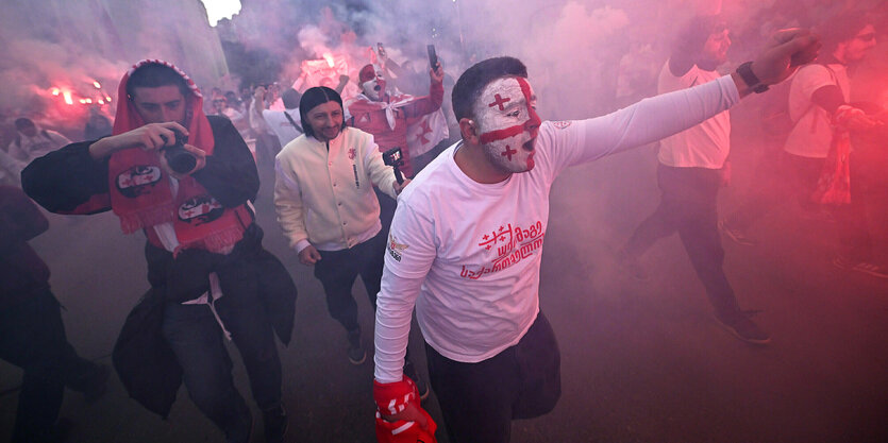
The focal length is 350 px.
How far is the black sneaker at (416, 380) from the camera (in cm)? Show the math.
Edges: (405, 362), (427, 397)
Physical size across the view ≈ 33.6 cm
Apparent size = √((427 − 405)² + (397 − 362)²) = 41 px
Distance from the camera = focal length × physical size / apparent size = 350 × 33.6 / 41 = 286.8 cm
